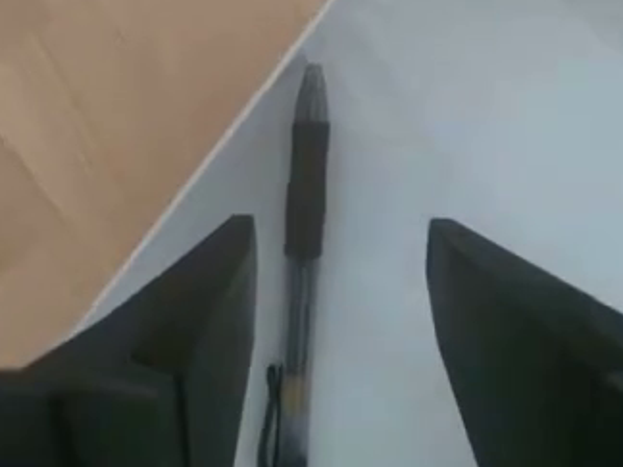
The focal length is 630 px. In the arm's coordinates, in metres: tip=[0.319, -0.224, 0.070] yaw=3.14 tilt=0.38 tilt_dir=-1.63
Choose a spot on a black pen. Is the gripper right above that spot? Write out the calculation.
Black pen: at (283, 439)
Going straight down, the gripper lands at: (311, 225)
Offset right in the image ≈ -0.009 m
Offset up in the image ≈ -0.065 m
Image right, in the arm's axes = (cos(yaw), sin(yaw)) = (cos(3.14), sin(3.14)) = (-1.000, 0.002)
Image up, in the arm's axes = (-sin(yaw), cos(yaw)) = (-0.002, -1.000)
Move = offset right × image right + offset up × image up = -0.009 × (-1.000, 0.002) + (-0.065) × (-0.002, -1.000) = (0.009, 0.065) m
New position = tip + move = (0.319, -0.224) + (0.009, 0.065) = (0.328, -0.159) m
Length of the move = √(0.009² + 0.065²) = 0.066 m
Lined up (within 0.02 m)? 0.066 ≥ 0.02, so no
